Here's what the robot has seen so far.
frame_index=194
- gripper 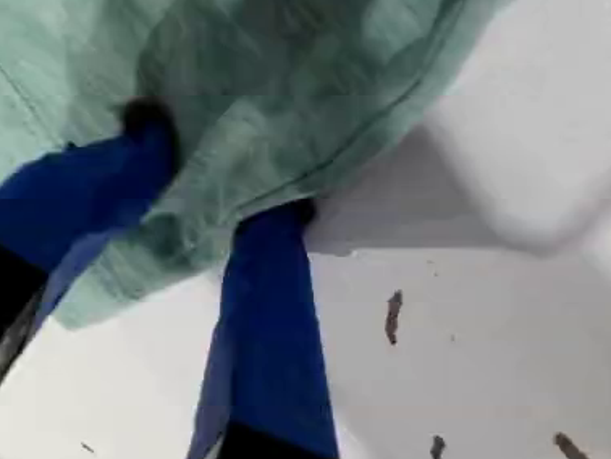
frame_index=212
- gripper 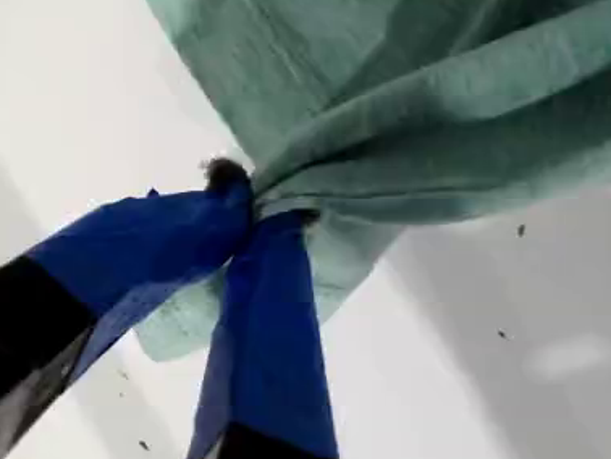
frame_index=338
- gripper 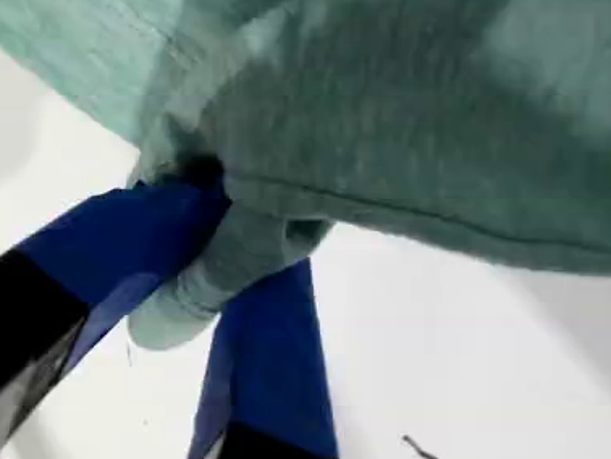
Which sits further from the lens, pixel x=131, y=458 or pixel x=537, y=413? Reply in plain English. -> Pixel x=131, y=458 is farther.
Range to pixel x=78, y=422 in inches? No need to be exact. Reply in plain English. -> It's about 13 inches away.
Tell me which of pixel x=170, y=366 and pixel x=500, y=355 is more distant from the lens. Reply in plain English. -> My answer is pixel x=170, y=366.
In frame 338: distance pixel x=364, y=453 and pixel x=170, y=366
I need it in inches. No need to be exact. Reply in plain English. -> Estimated: 3 inches.
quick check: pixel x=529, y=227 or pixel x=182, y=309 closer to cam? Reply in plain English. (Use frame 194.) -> pixel x=529, y=227
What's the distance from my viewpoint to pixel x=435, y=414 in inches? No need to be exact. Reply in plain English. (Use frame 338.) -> Around 8 inches.
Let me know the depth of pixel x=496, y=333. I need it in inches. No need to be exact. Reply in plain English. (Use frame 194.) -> Around 6 inches.
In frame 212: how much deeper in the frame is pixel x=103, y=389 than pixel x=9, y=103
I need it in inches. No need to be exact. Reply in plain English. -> Around 2 inches deeper.
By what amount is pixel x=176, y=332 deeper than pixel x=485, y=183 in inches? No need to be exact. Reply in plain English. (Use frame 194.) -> Pixel x=176, y=332 is 2 inches farther back.
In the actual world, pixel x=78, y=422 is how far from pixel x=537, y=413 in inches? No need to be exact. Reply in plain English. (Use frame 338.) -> The distance is about 8 inches.
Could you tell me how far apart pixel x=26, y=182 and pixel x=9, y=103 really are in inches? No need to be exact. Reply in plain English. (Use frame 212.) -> approx 1 inch
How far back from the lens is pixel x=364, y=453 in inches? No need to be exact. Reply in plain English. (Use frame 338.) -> 9 inches, roughly.
